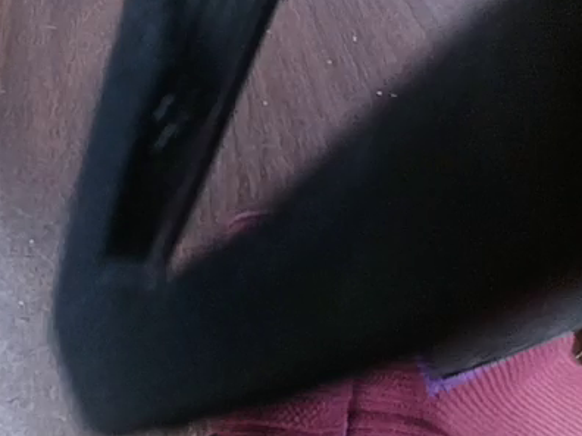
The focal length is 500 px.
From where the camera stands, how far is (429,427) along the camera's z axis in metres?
0.12

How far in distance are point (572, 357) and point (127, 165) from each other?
6.15 inches

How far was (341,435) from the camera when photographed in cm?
10.8

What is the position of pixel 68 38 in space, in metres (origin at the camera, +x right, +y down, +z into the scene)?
(-0.071, -0.057, 0.142)

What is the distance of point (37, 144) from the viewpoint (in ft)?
0.40

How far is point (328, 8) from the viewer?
0.610 feet

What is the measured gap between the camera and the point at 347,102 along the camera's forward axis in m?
0.16

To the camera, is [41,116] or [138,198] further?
[41,116]

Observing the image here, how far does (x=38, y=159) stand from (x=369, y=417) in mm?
108

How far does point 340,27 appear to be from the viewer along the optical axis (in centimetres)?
18.2

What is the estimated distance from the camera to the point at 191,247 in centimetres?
12.4

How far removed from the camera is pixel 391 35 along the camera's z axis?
0.19 meters

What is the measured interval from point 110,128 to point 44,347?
3.28 inches

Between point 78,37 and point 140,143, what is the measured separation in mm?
130

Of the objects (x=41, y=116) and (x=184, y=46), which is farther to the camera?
(x=41, y=116)

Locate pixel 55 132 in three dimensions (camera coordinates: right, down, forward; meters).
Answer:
(-0.065, -0.023, 0.126)

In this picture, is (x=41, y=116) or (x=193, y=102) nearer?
(x=193, y=102)

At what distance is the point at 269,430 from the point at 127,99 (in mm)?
87

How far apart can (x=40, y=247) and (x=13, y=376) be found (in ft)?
0.11

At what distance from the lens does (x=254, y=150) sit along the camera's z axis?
0.468ft

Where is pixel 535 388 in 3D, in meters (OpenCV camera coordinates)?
(0.074, 0.051, 0.132)
